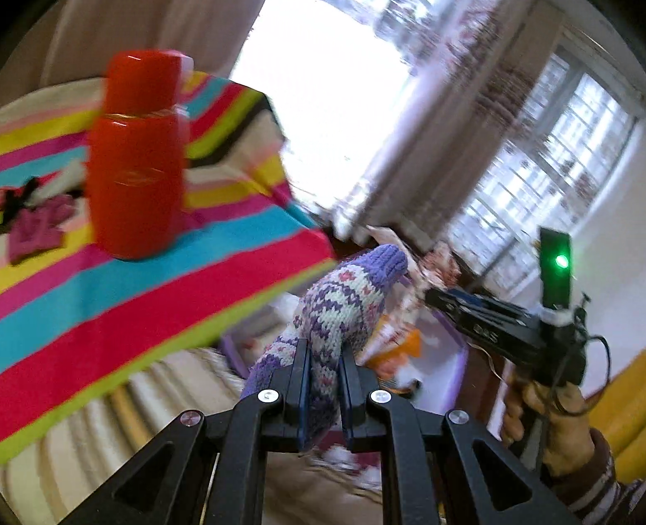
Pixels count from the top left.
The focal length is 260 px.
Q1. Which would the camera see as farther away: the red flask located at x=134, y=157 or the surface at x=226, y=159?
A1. the surface at x=226, y=159

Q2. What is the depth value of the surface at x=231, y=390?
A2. 16.8 cm

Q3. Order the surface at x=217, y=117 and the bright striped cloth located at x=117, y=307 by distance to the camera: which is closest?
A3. the bright striped cloth located at x=117, y=307

